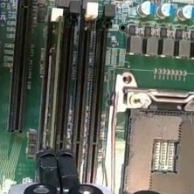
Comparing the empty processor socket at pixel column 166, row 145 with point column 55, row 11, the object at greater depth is the empty processor socket at pixel column 166, row 145.
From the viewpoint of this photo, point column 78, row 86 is 21.4 centimetres away.
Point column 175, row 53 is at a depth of 23.0 centimetres.
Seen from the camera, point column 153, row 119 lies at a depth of 23.1 centimetres.
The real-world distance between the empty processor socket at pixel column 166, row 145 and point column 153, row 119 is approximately 1.9 centimetres.
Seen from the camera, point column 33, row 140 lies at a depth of 21.5 centimetres.
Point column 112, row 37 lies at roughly 22.3 centimetres from the camera.
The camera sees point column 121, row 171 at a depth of 22.9 centimetres.
